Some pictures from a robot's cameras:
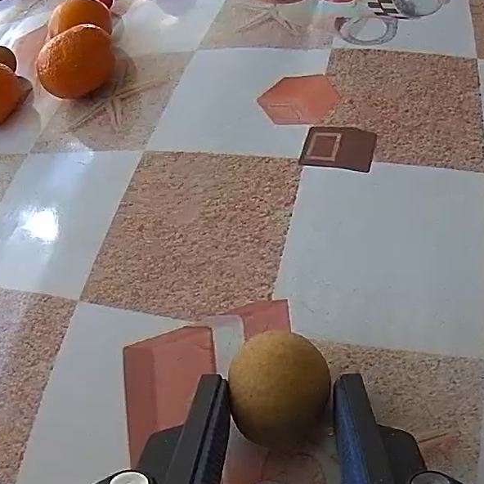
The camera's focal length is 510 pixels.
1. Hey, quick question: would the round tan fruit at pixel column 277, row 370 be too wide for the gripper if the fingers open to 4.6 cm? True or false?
false
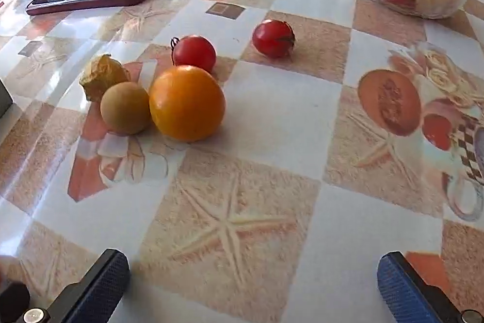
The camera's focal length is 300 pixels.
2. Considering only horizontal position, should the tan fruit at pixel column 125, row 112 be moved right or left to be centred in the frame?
right
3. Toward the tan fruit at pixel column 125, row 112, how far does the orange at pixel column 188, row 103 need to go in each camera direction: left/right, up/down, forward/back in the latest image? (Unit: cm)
3.2 cm to the left, 0.1 cm down and 0.9 cm forward
